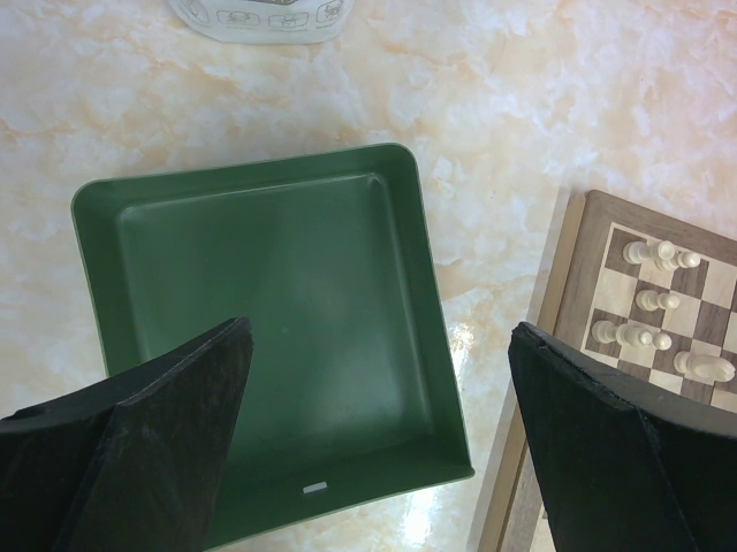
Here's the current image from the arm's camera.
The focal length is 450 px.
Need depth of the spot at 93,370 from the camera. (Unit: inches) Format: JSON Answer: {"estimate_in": 10.8}
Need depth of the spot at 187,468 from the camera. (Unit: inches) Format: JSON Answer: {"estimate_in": 4.0}
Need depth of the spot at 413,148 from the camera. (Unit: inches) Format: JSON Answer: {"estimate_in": 12.6}
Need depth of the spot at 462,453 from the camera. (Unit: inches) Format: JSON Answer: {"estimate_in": 10.6}
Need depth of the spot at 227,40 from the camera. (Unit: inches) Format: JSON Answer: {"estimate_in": 11.4}
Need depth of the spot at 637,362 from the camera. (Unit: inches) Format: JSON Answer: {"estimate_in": 12.9}
